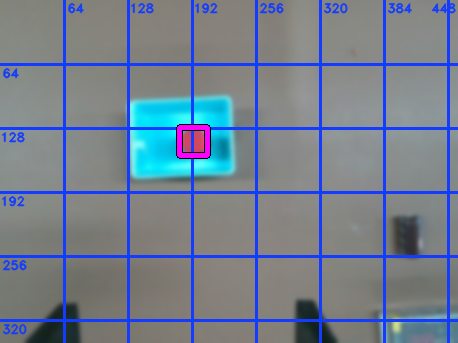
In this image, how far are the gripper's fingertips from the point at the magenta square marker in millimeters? roughly 351 mm
